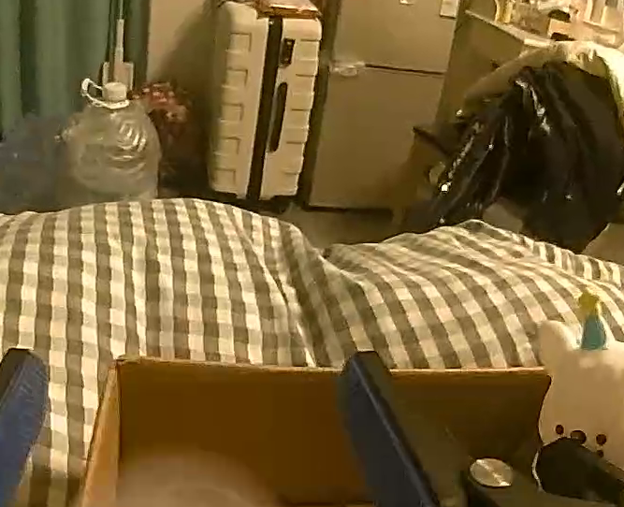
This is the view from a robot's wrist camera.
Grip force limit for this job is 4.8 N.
Question: depth from camera for the white suitcase seen at (266, 97)
[m]
Answer: 1.58 m

Question: distance between the small fridge seen at (387, 79) and the spot at (598, 51) in m?
Answer: 0.77 m

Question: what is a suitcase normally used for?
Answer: carrying clothes and belongings when travelling

Question: Range to the spot at (80, 149) in m?
Answer: 1.33 m

Question: distance camera the small fridge seen at (387, 79)
[m]
Answer: 1.68 m

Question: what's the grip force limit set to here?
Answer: The grip force limit is 4.8 N.

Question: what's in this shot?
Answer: A gripper over an open cardboard box in front of a checkered bedspread, with a suitcase, a large clear plastic bottle and some dark shiny material behind.

